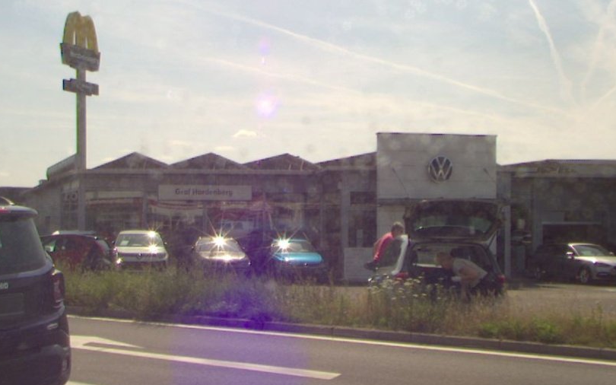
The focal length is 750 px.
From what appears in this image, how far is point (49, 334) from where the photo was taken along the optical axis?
4734 millimetres

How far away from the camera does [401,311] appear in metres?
9.35

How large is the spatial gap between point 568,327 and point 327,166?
962 inches

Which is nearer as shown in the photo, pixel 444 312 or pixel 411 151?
pixel 444 312

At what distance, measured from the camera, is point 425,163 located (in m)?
26.7

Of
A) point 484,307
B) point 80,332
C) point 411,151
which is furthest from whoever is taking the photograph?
point 411,151

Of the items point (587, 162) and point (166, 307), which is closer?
point (166, 307)

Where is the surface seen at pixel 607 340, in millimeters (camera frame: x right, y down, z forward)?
(3128, 1504, 8117)

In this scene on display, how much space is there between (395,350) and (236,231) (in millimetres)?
29420

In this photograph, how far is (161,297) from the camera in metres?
10.7

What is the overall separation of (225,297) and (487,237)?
387 cm

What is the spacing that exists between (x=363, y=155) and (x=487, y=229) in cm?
1884

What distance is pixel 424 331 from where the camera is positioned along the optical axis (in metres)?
8.90

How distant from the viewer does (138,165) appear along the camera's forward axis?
97.8 feet

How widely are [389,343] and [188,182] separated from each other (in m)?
20.6

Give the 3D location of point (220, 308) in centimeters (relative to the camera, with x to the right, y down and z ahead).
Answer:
(-121, 154, 1022)

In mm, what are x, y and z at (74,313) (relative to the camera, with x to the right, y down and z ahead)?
(-1615, 807, 5033)

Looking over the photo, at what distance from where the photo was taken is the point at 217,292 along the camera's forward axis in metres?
10.6

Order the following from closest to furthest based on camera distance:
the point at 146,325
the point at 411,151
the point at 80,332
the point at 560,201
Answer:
the point at 80,332
the point at 146,325
the point at 411,151
the point at 560,201

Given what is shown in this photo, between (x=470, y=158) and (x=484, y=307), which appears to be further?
(x=470, y=158)

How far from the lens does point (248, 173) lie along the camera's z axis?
2751cm

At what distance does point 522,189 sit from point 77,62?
25897 mm

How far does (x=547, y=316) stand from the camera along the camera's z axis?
8711mm
